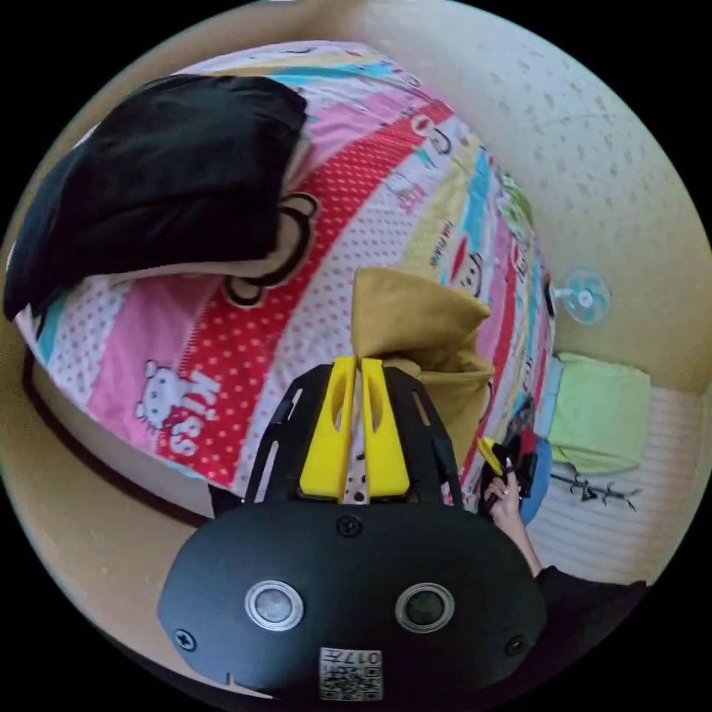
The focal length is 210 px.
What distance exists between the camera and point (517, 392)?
2.229 feet

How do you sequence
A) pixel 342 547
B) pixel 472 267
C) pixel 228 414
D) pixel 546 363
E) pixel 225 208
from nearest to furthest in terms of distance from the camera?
pixel 342 547 < pixel 225 208 < pixel 228 414 < pixel 472 267 < pixel 546 363

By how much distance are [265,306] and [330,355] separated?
106 mm

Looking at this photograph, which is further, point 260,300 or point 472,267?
point 472,267

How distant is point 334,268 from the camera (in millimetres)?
272

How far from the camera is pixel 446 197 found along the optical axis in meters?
0.396

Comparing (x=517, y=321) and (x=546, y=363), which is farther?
(x=546, y=363)

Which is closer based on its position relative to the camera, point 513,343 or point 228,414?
point 228,414

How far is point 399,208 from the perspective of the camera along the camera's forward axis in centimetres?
32.3

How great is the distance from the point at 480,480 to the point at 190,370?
846mm

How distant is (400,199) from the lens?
1.055ft

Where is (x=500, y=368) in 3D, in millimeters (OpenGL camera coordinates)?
(446, -18, -570)

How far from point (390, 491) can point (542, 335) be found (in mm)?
1286

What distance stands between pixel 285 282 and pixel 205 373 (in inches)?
5.79

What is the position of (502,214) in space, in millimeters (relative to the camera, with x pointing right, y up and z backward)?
(597, 615, -609)

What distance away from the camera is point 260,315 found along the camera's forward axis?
233 mm

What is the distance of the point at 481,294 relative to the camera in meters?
0.492

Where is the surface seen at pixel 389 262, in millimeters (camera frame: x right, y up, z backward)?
(51, 167, -319)

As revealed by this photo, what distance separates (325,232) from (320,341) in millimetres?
157

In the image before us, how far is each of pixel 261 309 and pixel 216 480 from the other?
0.721 feet

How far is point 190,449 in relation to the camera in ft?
0.605

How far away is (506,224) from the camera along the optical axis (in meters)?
0.623

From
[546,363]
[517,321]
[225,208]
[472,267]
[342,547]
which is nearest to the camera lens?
[342,547]
